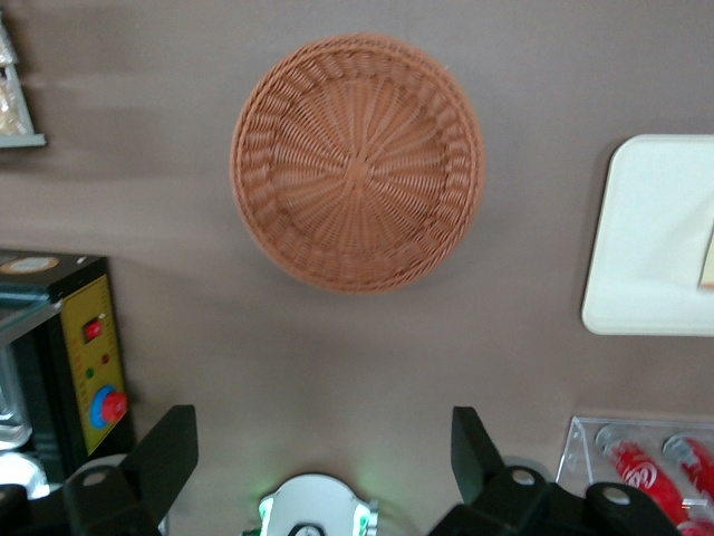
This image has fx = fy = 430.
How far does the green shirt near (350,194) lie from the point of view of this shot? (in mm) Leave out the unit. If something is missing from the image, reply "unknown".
unknown
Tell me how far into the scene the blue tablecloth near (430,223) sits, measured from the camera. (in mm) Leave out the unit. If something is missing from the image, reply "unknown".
unknown
